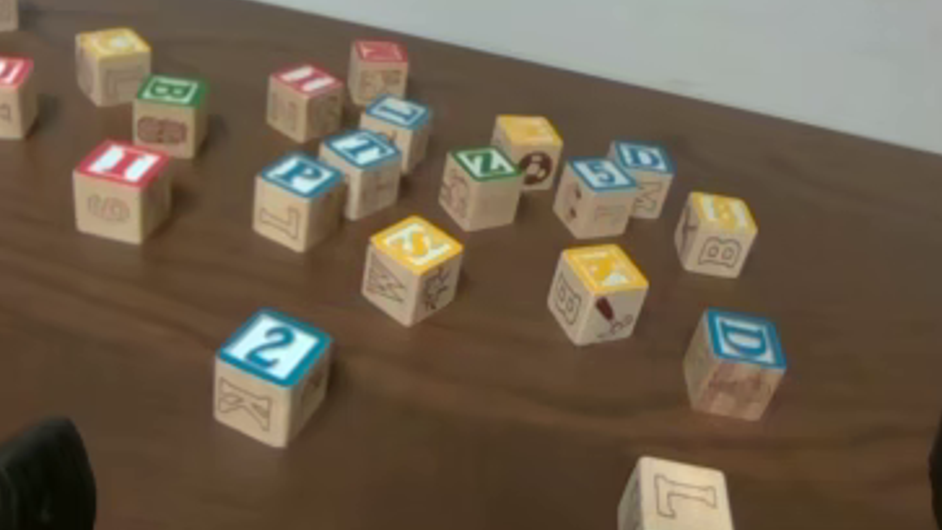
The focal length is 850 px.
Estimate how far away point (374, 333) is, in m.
0.351
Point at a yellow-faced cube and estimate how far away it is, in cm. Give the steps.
Pixel: (416, 255)
Opposite edges: (383, 311), (438, 228)
Apparent span = √((438 - 383)² + (311 - 228)²) = 100 px
Real span ≈ 4.2 cm
Distance from the camera = focal length · real span / apparent span = 850 · 4.2 / 100 = 35.7 cm
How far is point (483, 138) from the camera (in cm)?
50.6
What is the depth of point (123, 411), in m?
0.292
